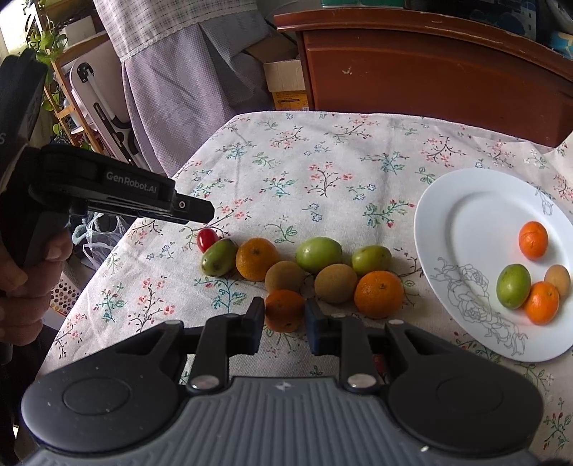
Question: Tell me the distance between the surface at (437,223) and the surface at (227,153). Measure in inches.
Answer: 10.9 inches

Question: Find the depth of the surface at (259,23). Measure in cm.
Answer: 49.5 centimeters

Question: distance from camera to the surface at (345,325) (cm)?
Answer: 9.0 centimeters

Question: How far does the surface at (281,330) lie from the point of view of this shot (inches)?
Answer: 5.9 inches

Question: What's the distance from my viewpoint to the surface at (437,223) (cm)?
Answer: 20.0 centimeters

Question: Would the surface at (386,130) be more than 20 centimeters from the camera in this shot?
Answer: yes

